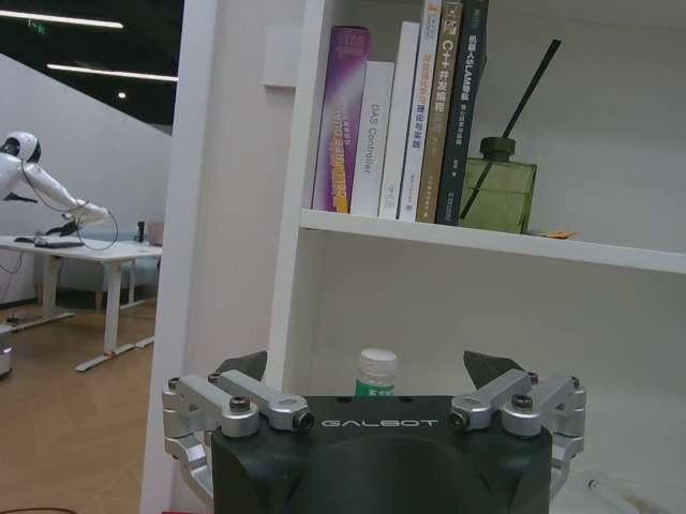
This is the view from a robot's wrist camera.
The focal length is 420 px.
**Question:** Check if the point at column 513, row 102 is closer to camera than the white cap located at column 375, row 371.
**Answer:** Nope

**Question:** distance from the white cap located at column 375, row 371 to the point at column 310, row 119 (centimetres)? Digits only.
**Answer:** 26.0

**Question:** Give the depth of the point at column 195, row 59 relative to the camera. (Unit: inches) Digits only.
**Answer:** 25.4

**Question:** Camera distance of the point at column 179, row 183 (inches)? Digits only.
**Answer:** 26.0

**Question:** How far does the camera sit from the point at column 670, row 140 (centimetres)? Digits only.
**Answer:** 60.2

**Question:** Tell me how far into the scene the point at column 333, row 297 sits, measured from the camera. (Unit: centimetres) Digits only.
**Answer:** 65.8

